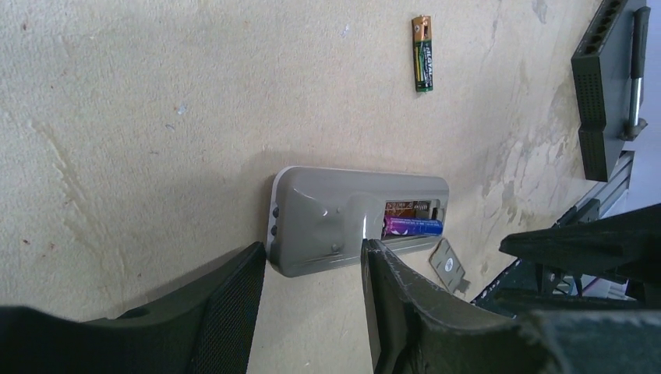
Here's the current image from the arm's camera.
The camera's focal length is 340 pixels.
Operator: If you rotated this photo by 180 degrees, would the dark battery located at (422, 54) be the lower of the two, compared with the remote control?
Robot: yes
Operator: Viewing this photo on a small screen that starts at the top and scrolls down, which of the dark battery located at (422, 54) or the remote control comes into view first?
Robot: the dark battery
